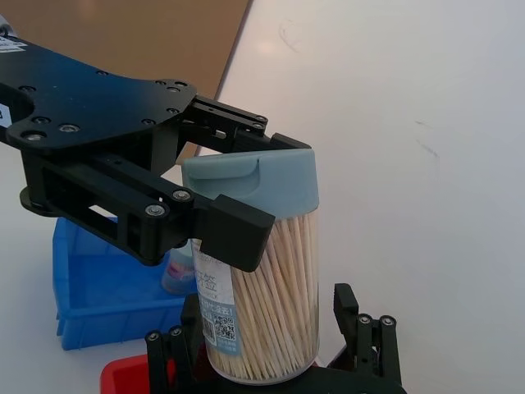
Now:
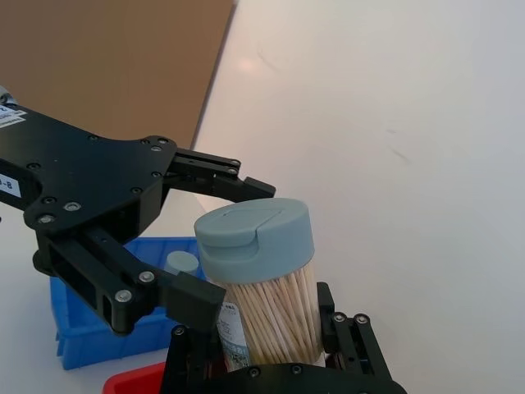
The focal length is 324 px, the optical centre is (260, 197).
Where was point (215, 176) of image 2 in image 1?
moved
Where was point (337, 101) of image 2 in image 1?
[362, 87]
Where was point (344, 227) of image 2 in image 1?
[361, 221]
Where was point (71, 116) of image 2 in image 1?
hidden
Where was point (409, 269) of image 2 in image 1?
[430, 270]
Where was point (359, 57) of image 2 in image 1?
[390, 40]
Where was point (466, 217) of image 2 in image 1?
[499, 218]
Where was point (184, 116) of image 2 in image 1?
hidden
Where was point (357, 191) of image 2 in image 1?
[377, 184]
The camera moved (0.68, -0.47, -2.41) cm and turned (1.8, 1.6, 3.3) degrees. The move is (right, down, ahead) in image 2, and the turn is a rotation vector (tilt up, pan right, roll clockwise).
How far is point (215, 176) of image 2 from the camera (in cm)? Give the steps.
Same point in image 1: it moved, so can't triangulate
Depth by eye: about 18.6 cm
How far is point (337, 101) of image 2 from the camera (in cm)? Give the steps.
Same point in image 1: (362, 87)
Lens distortion: small
Corrected for the turn = (362, 87) rotated by (-1.8, -1.6, -3.3) degrees = (345, 94)
Shift in x = 345 - 337 = 8 px, too small to triangulate
Depth by eye: about 52.1 cm
